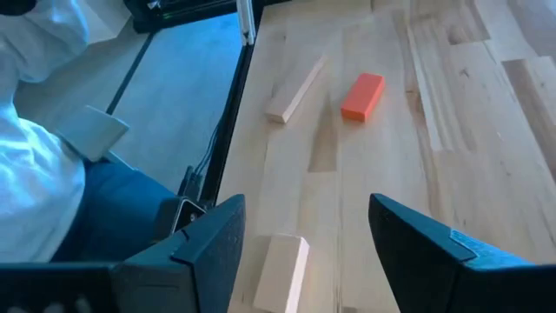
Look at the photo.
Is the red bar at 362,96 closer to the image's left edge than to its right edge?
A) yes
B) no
B)
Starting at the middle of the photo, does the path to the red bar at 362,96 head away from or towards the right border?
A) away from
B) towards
B)
